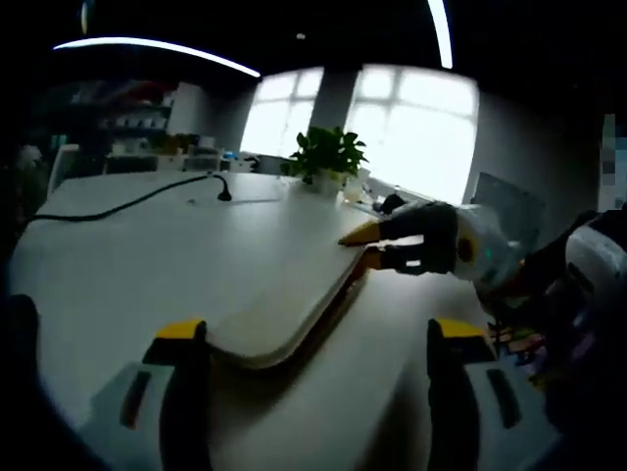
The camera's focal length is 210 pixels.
How far into the scene is the point at x=311, y=97, counting from the camera? Answer in m. A rough figure will do. Tell me briefly.
Depth: 2.9 meters.

I want to know how far the point at x=171, y=157 is from the camera. Answer in m. A rough figure will do. Tell me briefly.
About 2.0 meters.

Tell me which of the point at x=355, y=259 and the point at x=409, y=120 is more distant from the lens. Tell me briefly.
The point at x=409, y=120, I'd say.

Range to the point at x=199, y=259? Answer in m. A rough figure will do. Tell me briefly.
Roughly 0.2 meters from the viewpoint.

